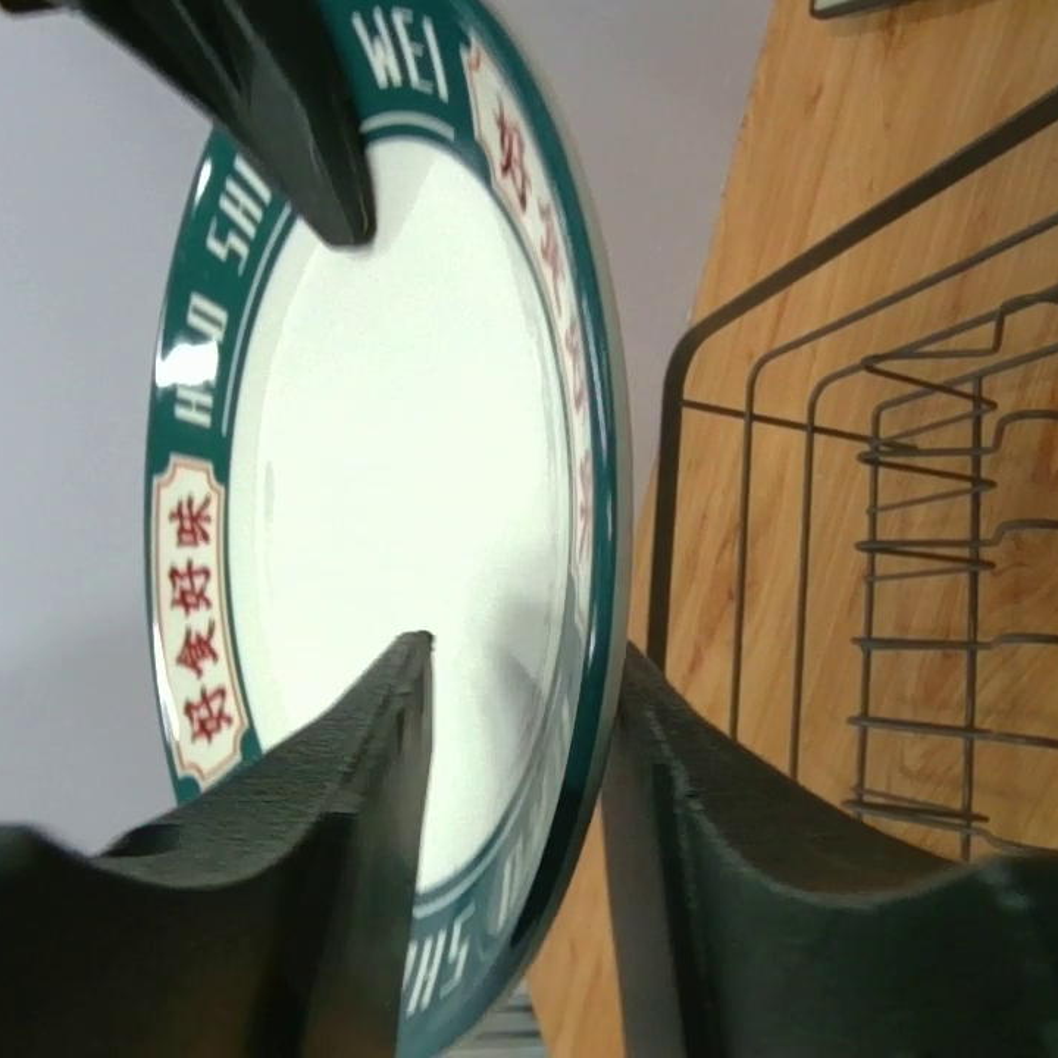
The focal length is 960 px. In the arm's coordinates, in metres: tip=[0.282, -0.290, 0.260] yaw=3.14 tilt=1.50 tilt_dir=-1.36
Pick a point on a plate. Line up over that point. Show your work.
Plate: at (394, 460)
Going straight down, the gripper lands at: (532, 661)
Gap right in the picture ≈ -0.030 m
Gap up in the picture ≈ 0.050 m
Picture right, in the arm's axes = (cos(yaw), sin(yaw)) = (cos(3.14), sin(3.14)) = (-1.000, 0.002)
Picture up, in the arm's axes = (-sin(yaw), cos(yaw)) = (-0.002, -1.000)
Move = gap right × picture right + gap up × picture up = -0.030 × (-1.000, 0.002) + 0.050 × (-0.002, -1.000) = (0.030, -0.050) m
New position = tip + move = (0.282, -0.290) + (0.030, -0.050) = (0.312, -0.340) m
Distance to move = √(0.030² + (-0.050)²) = 0.058 m
Lined up before moving (within 0.02 m)? 0.058 ≥ 0.02, so no
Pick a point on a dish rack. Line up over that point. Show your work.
Dish rack: at (929, 398)
Going straight down, the gripper lands at: (532, 661)
Gap right in the picture ≈ -0.141 m (measured in the arm's xy plane; from this camera angle, the point appears right of the landing spot)
Gap up in the picture ≈ 0.200 m
Picture right, in the arm's axes = (cos(yaw), sin(yaw)) = (cos(3.14), sin(3.14)) = (-1.000, 0.002)
Picture up, in the arm's axes = (-sin(yaw), cos(yaw)) = (-0.002, -1.000)
Move = gap right × picture right + gap up × picture up = -0.141 × (-1.000, 0.002) + 0.200 × (-0.002, -1.000) = (0.141, -0.200) m
New position = tip + move = (0.282, -0.290) + (0.141, -0.200) = (0.423, -0.490) m
Distance to move = √(0.141² + (-0.200)²) = 0.245 m
Lined up before moving (within 0.02 m)? 0.245 ≥ 0.02, so no
